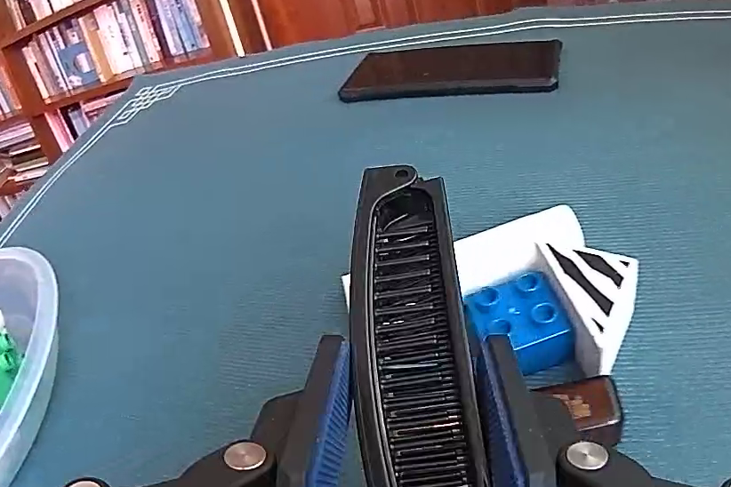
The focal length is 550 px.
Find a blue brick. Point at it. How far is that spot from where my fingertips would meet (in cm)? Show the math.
Where the fingertips would meet: pixel (413, 361), depth ≈ 12.9 cm
Blue brick: pixel (524, 309), depth ≈ 19.1 cm
Forward = object depth − fingertip depth = 19.1 − 12.9 = 6.2 cm
Right of the fingertips ≈ 4.0 cm
Down from the fingertips ≈ -0.1 cm
Straight-line distance = √(forward² + right² + down²) = √(6.2² + 4.0² + (-0.1)²) = 7.4 cm
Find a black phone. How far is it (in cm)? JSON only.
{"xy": [464, 68], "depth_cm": 39.0}
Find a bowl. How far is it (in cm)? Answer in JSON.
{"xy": [15, 282], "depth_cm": 26.9}
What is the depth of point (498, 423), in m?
0.094
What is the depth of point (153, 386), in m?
0.222
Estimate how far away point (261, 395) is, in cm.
20.8
